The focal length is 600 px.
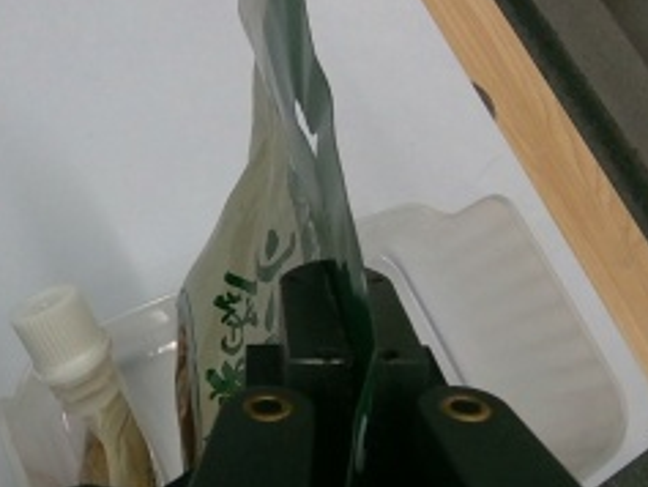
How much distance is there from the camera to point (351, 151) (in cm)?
37.6

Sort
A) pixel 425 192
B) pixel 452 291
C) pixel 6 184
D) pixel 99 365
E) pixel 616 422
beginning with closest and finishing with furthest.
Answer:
1. pixel 99 365
2. pixel 616 422
3. pixel 6 184
4. pixel 452 291
5. pixel 425 192

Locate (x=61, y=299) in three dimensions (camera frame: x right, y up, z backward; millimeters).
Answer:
(-59, -13, -128)

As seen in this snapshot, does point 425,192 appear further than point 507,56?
No

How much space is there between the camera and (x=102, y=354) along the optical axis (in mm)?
134

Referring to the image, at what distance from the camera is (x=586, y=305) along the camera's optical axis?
397 millimetres

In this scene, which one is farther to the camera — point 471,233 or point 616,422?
point 471,233

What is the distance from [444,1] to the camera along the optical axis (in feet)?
1.582

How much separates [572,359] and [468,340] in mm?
64

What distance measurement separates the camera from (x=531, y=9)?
145.2 cm

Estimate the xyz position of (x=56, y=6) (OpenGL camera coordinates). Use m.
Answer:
(-0.158, 0.139, -0.344)

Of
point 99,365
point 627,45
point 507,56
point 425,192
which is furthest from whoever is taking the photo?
point 627,45

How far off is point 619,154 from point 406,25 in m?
1.110

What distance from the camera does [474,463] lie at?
62mm

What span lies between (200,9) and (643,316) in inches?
14.44

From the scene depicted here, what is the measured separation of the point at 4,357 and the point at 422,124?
0.286m

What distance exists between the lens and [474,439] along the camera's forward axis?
0.067 meters

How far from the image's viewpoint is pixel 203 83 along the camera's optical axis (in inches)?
14.13

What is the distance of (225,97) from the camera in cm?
36.0

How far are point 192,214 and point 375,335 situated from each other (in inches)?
10.03

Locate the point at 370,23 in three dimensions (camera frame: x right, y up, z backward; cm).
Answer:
(3.1, 15.1, -42.1)

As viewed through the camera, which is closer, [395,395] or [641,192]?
[395,395]

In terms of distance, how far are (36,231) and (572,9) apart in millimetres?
1517
